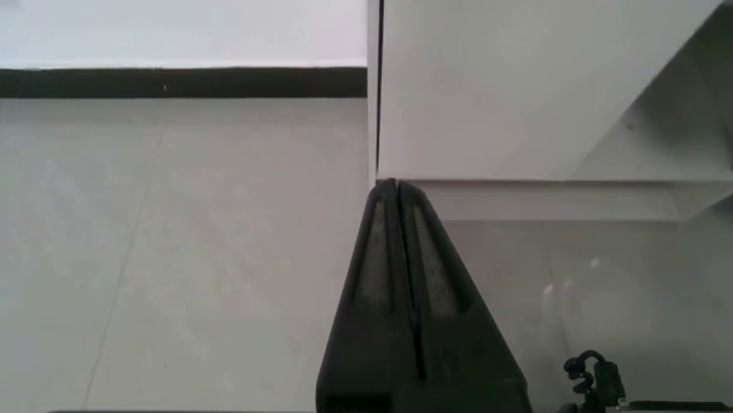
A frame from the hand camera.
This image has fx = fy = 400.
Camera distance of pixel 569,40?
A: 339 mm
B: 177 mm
A
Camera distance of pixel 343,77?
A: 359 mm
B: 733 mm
B
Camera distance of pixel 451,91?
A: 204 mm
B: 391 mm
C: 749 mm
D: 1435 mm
B
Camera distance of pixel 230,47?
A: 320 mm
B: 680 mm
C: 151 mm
B
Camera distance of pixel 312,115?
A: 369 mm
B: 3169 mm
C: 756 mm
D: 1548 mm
C
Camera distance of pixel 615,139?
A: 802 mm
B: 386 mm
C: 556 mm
C
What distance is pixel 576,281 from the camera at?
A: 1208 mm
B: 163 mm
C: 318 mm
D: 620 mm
D
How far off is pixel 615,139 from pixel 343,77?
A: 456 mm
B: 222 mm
A
